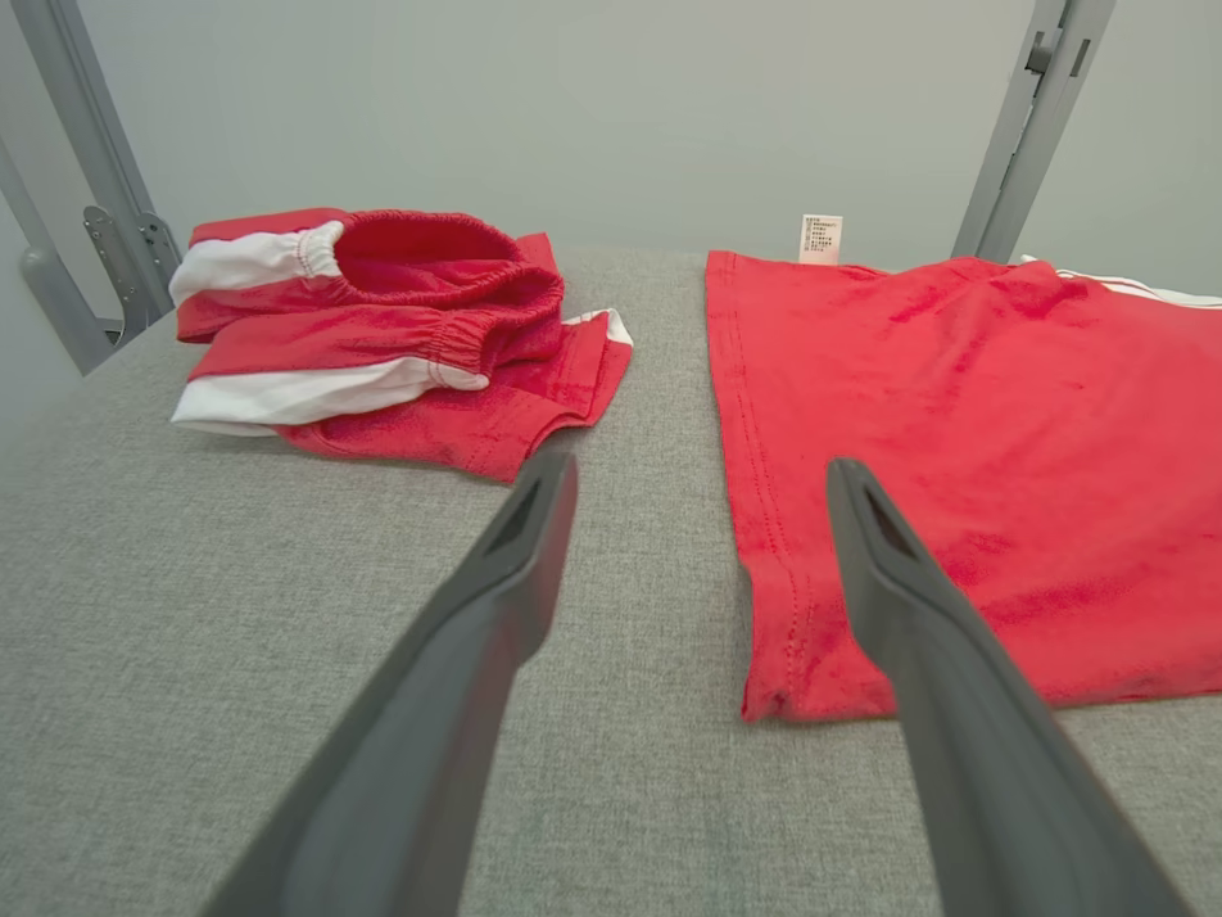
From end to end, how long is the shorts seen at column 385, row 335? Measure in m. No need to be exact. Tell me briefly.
I make the shorts seen at column 385, row 335 about 0.20 metres.

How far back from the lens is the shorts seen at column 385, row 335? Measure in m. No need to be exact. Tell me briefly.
Close to 0.23 metres.

